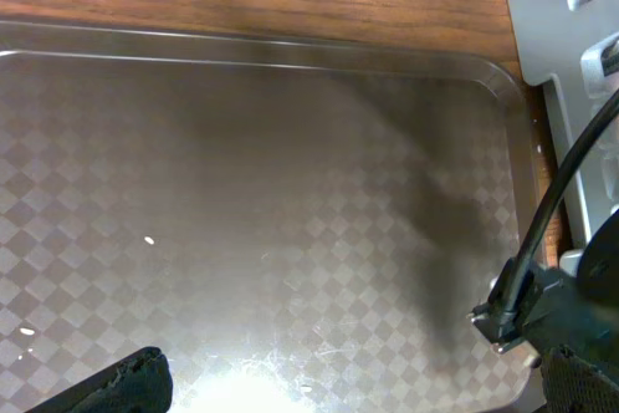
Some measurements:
(1) The brown tray at x=246, y=200: how far in front of the fingers, along the direction the hand points, in meters? Answer in JSON.
Solution: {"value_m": 0.184}
(2) how much do we shift the wrist sideways to center the fingers on the brown tray at x=246, y=200
Measure in meters. Answer in JSON. Count right as positive.
Solution: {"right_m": -0.073}
